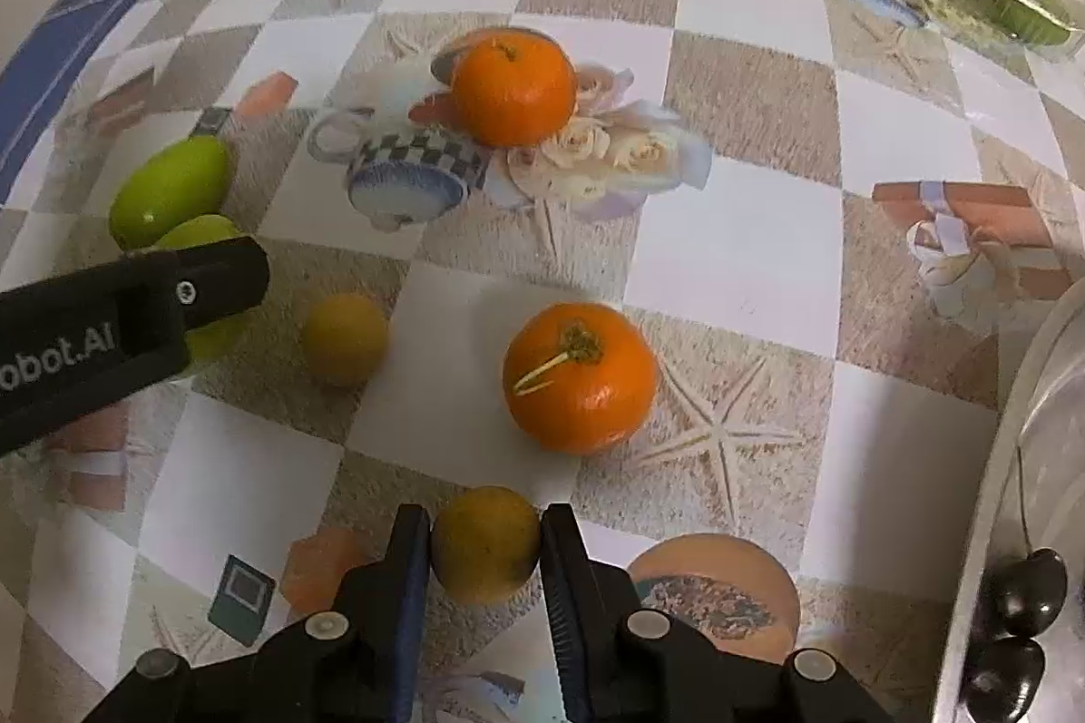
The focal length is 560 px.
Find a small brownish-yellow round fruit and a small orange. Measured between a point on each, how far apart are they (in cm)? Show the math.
Small brownish-yellow round fruit: at (488, 531), depth ≈ 11.2 cm
Small orange: at (579, 375), depth ≈ 11.7 cm
Gap across the image ≈ 3.8 cm
Depth gap = 11.7 - 11.2 = 0.5 cm
Straight-line distance = sqrt(gap across the image^2 + depth gap^2) = sqrt(3.8^2 + 0.5^2) = 3.8 cm
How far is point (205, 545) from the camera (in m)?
0.157
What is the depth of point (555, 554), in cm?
10.0
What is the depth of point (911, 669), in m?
0.105
